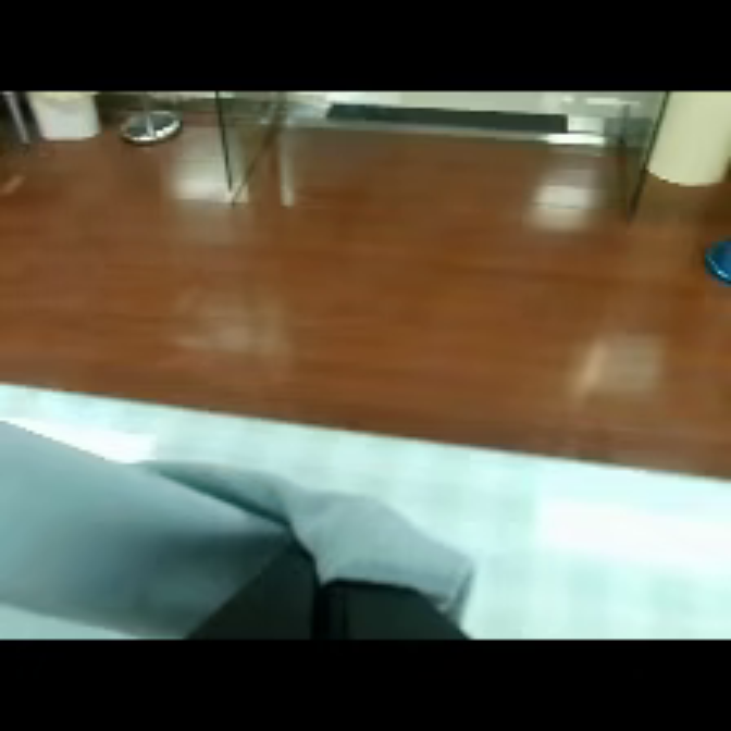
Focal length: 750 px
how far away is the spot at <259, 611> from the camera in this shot 14.3 cm
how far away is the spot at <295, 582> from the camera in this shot 16.2 cm
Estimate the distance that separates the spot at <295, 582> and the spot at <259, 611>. 2.0 cm
